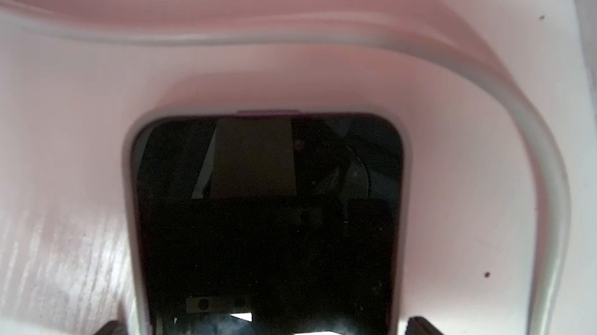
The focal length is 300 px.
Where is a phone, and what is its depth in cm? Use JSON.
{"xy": [266, 221], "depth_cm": 8.7}
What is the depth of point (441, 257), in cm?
9.7
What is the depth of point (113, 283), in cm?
9.3
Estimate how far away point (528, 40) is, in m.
0.08
